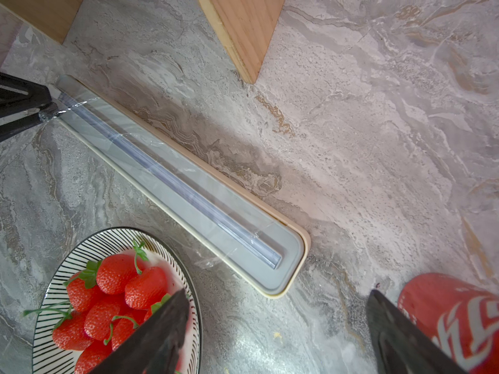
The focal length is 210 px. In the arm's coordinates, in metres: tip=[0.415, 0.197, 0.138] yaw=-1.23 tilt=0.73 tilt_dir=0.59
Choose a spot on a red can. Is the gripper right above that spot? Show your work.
Red can: pixel (489, 333)
Where the gripper would land: (294, 277)
Gap right in the picture ~ 0.092 m
Gap up in the picture ~ -0.012 m
Picture right, in the arm's axes = (cos(yaw), sin(yaw)) = (cos(-1.23), sin(-1.23)) = (0.334, -0.942)
Picture up, in the arm's axes = (-sin(yaw), cos(yaw)) = (0.942, 0.334)
Move = gap right * picture right + gap up * picture up = 0.092 * (0.334, -0.942) + (-0.012) * (0.942, 0.334) = (0.019, -0.091) m
Target = tip + move = (0.415, 0.197) + (0.019, -0.091) = (0.434, 0.106) m
Length of the move = sqrt(0.019**2 + (-0.091)**2) = 0.093 m
Lined up (within 0.02 m)? 0.093 >= 0.02, so no
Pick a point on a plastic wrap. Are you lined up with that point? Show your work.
Plastic wrap: pixel (262, 248)
Where the gripper would land: (294, 277)
Gap right in the picture ~ -0.024 m
Gap up in the picture ~ 0.019 m
Picture right, in the arm's axes = (cos(yaw), sin(yaw)) = (cos(-1.23), sin(-1.23)) = (0.334, -0.942)
Picture up, in the arm's axes = (-sin(yaw), cos(yaw)) = (0.942, 0.334)
Move = gap right * picture right + gap up * picture up = -0.024 * (0.334, -0.942) + 0.019 * (0.942, 0.334) = (0.010, 0.029) m
Target = tip + move = (0.415, 0.197) + (0.010, 0.029) = (0.425, 0.226) m
Length of the move = sqrt(0.010**2 + 0.029**2) = 0.031 m
Lined up (within 0.02 m)? 0.031 >= 0.02, so no
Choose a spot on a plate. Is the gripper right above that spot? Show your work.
Plate: pixel (108, 242)
Where the gripper would land: (294, 277)
Gap right in the picture ~ -0.216 m
Gap up in the picture ~ 0.022 m
Picture right, in the arm's axes = (cos(yaw), sin(yaw)) = (cos(-1.23), sin(-1.23)) = (0.334, -0.942)
Picture up, in the arm's axes = (-sin(yaw), cos(yaw)) = (0.942, 0.334)
Move = gap right * picture right + gap up * picture up = -0.216 * (0.334, -0.942) + 0.022 * (0.942, 0.334) = (-0.051, 0.211) m
Target = tip + move = (0.415, 0.197) + (-0.051, 0.211) = (0.364, 0.408) m
Length of the move = sqrt((-0.051)**2 + 0.211**2) = 0.217 m
Lined up (within 0.02 m)? 0.217 >= 0.02, so no
